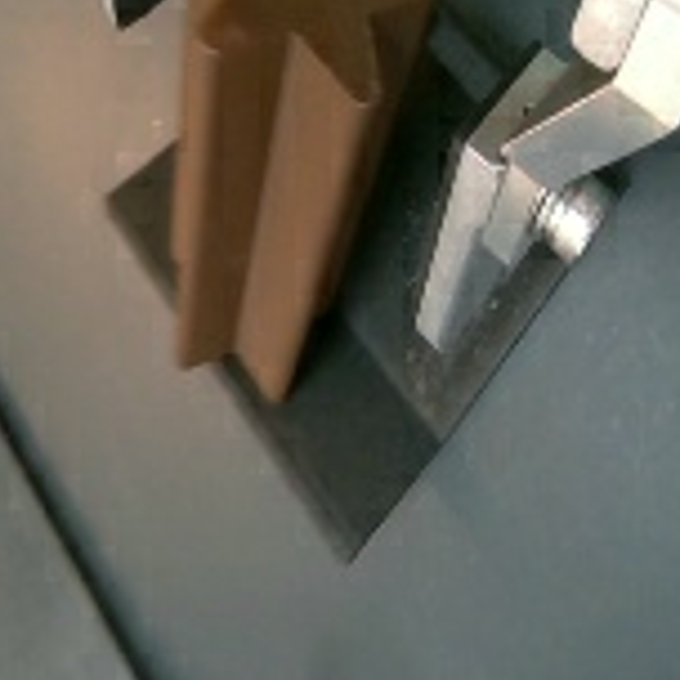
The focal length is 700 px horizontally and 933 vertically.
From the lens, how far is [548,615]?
0.726 feet

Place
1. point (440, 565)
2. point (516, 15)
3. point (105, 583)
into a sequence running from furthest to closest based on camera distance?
point (105, 583), point (440, 565), point (516, 15)

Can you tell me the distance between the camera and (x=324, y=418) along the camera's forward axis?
0.22 m

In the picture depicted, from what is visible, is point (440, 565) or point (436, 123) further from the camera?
point (440, 565)

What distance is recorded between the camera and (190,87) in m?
0.13

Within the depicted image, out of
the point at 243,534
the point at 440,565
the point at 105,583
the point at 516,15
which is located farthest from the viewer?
the point at 105,583

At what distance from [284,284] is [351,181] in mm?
35

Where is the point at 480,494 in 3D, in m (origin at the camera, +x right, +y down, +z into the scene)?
(0.042, 0.035, 0.225)

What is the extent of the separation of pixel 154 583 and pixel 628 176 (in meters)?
0.21

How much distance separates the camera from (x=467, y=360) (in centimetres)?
21.5

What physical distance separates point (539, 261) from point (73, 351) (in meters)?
0.19

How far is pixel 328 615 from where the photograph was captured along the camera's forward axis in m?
0.25

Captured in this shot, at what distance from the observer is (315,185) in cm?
14.7

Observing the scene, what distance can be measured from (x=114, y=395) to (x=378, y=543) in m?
0.12

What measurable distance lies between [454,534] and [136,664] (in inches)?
5.82

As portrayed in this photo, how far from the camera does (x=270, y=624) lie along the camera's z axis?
0.26 metres

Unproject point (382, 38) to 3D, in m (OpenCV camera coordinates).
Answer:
(0.009, -0.047, 0.142)

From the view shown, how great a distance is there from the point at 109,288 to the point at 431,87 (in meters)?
0.15

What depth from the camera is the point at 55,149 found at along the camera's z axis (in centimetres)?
28.5

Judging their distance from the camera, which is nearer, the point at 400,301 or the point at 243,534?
the point at 400,301

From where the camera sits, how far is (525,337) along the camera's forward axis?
214 millimetres

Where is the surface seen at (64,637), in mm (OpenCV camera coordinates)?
(-114, 93, 285)
